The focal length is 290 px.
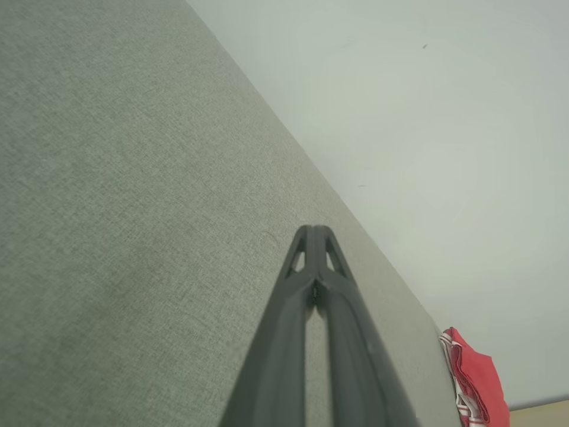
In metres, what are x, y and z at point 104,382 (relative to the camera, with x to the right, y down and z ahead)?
(-0.084, 0.078, 0.132)

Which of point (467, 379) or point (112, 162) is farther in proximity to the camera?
point (467, 379)

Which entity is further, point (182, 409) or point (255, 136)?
point (255, 136)

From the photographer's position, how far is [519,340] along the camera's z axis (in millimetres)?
876

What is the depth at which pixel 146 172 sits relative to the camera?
0.196 metres

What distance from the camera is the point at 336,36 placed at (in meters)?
0.532

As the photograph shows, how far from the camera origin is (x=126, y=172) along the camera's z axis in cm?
18.6

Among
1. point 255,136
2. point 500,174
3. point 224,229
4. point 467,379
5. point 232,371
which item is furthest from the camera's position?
point 500,174

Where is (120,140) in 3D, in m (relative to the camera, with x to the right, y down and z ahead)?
(-0.106, -0.047, 0.193)

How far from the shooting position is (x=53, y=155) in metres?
0.158

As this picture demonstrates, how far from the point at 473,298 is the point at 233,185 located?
0.884m

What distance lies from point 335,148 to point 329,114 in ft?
0.246

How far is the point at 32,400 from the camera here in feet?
0.372

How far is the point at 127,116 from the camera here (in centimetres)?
20.7

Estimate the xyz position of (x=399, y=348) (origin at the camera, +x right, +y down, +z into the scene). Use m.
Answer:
(0.154, 0.180, 0.365)

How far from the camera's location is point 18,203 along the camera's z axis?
13.7 centimetres

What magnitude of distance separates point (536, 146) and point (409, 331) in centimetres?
49.2

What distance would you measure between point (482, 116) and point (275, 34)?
439mm

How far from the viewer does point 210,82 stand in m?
0.319

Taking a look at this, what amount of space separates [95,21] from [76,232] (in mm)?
182

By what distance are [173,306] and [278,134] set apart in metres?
0.287

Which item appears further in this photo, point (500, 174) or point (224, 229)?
point (500, 174)

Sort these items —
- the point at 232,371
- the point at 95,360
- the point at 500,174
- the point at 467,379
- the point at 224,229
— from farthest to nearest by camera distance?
1. the point at 500,174
2. the point at 467,379
3. the point at 224,229
4. the point at 232,371
5. the point at 95,360
